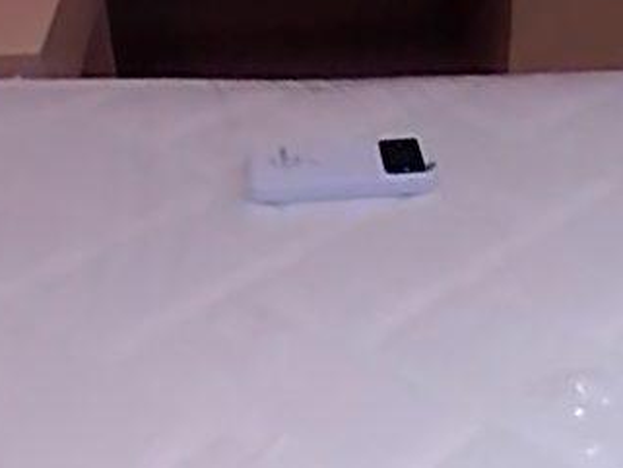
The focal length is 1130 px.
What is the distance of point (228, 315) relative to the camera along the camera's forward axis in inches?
29.89

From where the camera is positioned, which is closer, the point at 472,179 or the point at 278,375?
the point at 278,375

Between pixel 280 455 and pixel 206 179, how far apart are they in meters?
0.351

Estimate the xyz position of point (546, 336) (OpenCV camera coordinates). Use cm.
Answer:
(15.5, 6.8, 73.5)

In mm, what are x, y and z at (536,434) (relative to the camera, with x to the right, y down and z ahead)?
(131, 116, 648)

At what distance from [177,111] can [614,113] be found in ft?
1.354

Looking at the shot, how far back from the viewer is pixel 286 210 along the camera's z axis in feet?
2.928

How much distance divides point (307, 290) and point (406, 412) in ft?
0.481

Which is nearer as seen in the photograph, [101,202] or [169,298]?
[169,298]

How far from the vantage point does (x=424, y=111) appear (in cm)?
104.8

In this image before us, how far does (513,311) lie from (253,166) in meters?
0.282

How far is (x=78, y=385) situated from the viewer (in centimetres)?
72.2

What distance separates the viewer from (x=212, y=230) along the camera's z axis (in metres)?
0.874

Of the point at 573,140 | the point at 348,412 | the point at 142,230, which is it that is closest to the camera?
the point at 348,412

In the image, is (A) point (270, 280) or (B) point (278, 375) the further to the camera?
(A) point (270, 280)

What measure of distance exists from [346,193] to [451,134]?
136mm

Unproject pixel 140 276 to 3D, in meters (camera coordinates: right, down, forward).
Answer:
(-0.122, 0.031, 0.821)

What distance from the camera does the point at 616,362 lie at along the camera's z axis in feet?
2.313

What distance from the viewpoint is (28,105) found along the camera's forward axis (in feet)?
3.672

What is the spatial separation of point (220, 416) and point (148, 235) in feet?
0.775

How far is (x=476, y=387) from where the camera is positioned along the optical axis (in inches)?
27.26

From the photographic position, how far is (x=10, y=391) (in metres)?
0.725

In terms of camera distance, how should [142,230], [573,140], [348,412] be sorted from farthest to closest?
[573,140], [142,230], [348,412]
